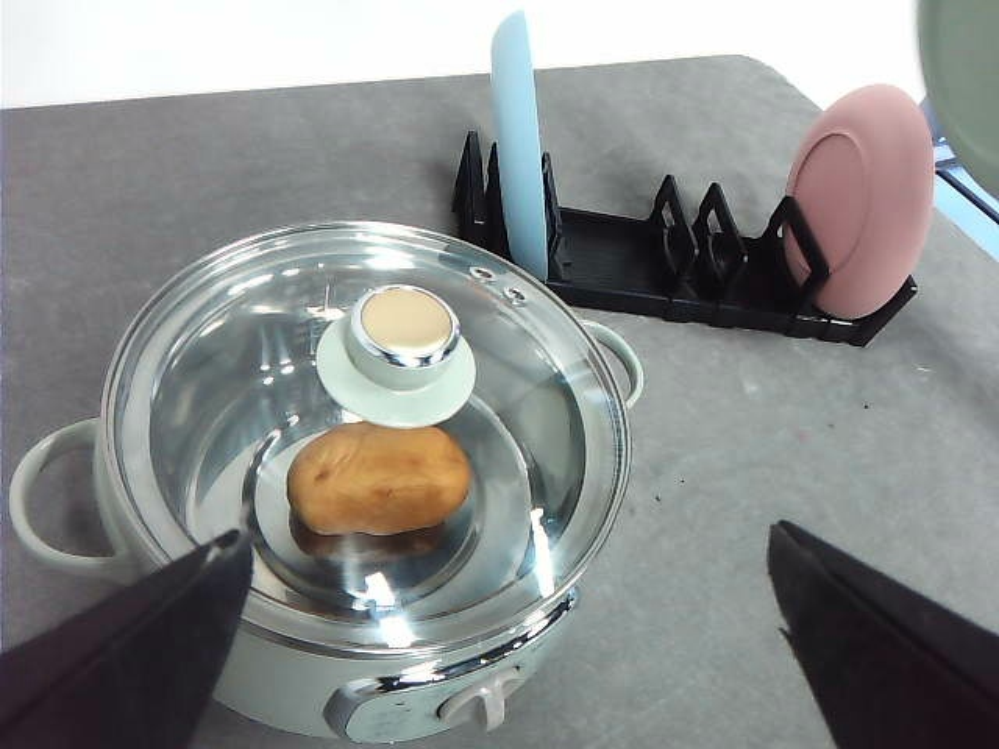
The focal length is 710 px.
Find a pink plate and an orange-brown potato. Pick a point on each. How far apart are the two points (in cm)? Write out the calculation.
Pink plate: at (860, 195), depth: about 57.4 cm
Orange-brown potato: at (378, 478), depth: about 35.9 cm
Gap across the image: about 39.8 cm
Depth gap = 57.4 - 35.9 = 21.5 cm
Total distance = sqrt(gap across the image^2 + depth gap^2) = sqrt(39.8^2 + 21.5^2) = 45.2 cm
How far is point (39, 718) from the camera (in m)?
0.07
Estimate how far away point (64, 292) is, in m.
0.50
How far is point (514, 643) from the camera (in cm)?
30.0
